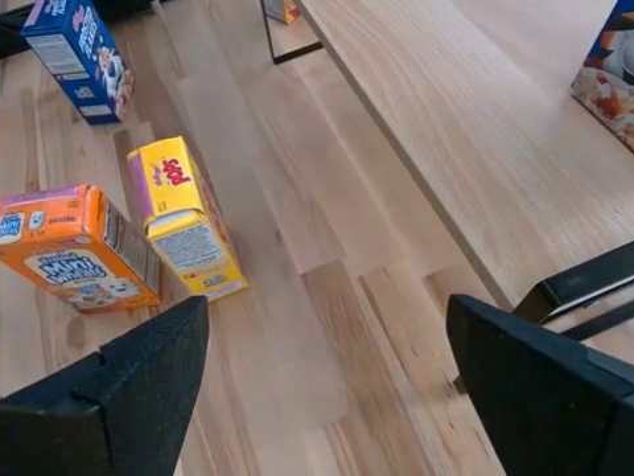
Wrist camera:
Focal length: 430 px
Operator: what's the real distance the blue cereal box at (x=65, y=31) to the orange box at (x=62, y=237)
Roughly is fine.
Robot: 9 inches
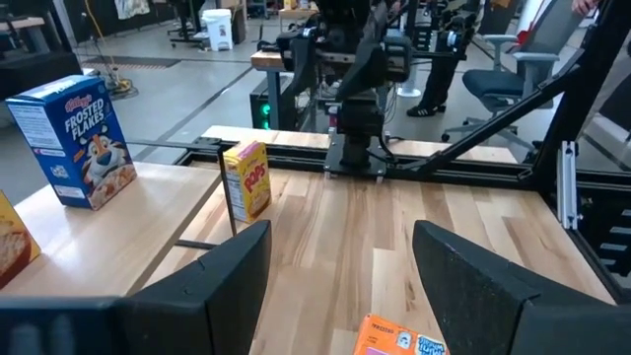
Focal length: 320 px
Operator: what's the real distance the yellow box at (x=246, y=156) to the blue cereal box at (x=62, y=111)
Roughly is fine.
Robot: 10 inches
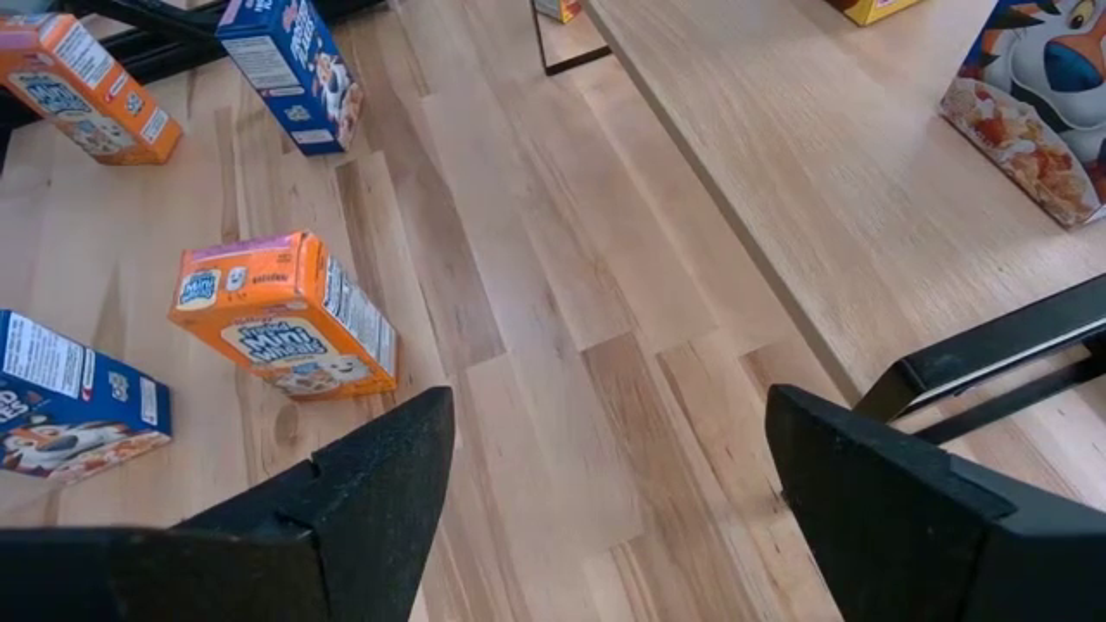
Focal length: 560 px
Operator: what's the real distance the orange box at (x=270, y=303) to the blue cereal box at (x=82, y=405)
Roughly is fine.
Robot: 6 inches
